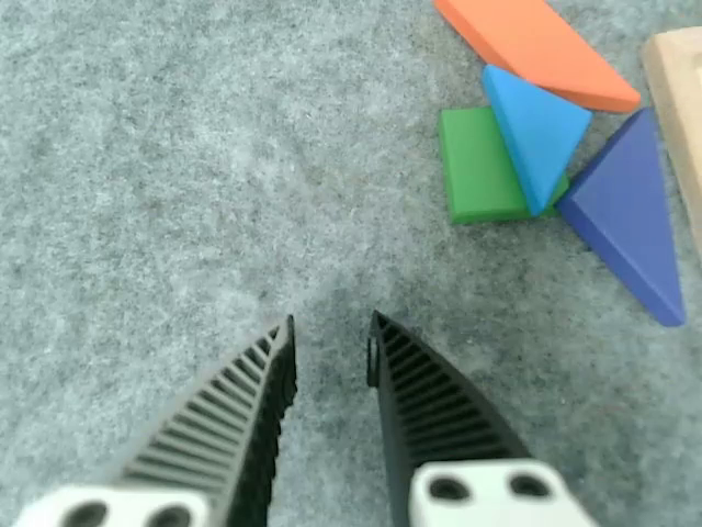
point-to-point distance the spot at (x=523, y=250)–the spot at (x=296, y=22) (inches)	4
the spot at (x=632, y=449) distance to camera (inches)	5
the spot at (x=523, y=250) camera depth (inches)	6
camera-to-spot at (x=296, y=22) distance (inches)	7
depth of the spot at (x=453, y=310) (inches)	6
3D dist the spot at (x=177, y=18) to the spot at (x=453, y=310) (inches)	5
